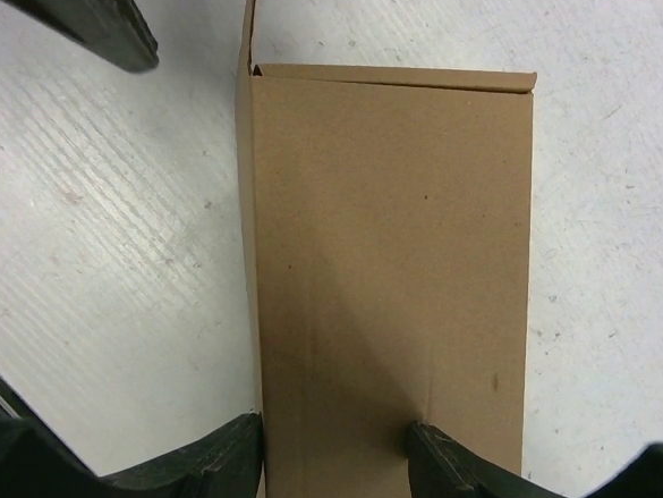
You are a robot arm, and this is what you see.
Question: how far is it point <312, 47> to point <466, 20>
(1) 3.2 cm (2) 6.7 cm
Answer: (2)

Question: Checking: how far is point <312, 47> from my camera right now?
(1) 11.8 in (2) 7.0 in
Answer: (2)

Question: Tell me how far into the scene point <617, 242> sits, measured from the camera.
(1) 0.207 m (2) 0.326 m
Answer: (1)

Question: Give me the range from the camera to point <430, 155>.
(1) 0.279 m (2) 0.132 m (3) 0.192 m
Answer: (2)

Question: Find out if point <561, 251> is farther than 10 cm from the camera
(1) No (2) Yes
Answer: (2)

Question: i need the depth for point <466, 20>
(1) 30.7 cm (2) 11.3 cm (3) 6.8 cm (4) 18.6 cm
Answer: (4)

